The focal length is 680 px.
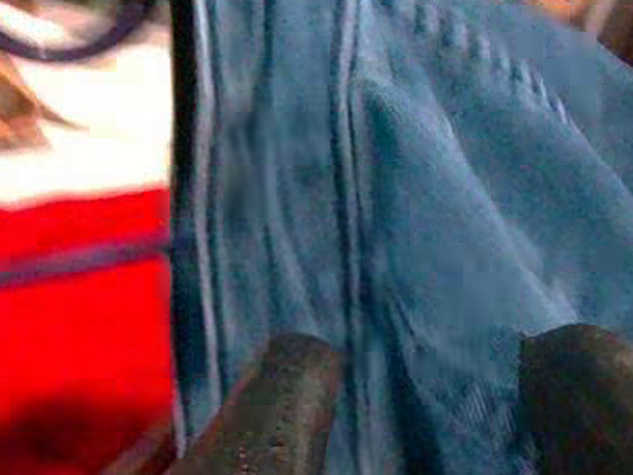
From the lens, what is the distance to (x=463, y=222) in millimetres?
124

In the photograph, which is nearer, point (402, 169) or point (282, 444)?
point (282, 444)

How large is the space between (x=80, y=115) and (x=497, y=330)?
557 millimetres

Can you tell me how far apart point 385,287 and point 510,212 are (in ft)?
0.132

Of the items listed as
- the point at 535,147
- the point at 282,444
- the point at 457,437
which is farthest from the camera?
the point at 535,147

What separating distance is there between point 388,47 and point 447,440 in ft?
0.286

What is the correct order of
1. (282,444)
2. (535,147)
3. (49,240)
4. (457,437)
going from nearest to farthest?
1. (282,444)
2. (457,437)
3. (535,147)
4. (49,240)

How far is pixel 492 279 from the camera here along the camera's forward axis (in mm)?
120

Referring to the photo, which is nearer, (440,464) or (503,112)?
(440,464)

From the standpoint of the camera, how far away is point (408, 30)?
6.20 inches

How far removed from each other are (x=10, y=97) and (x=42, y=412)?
0.358 meters

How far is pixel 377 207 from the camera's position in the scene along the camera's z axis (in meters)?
0.130

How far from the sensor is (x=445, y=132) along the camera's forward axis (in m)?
0.142

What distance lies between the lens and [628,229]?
0.476 feet

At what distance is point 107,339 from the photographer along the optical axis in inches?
12.10

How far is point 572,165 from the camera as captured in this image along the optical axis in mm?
149

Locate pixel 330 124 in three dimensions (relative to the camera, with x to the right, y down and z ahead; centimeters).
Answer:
(0.3, -2.3, 13.7)

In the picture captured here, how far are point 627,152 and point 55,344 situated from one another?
237 mm

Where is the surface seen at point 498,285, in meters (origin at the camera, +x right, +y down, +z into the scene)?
(0.033, 0.009, 0.119)

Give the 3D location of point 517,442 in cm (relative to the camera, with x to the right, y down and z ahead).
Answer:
(3.3, 3.3, 10.5)

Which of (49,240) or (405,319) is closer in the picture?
(405,319)

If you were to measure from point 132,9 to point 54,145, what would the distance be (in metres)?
0.420

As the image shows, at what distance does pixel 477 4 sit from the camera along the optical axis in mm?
176
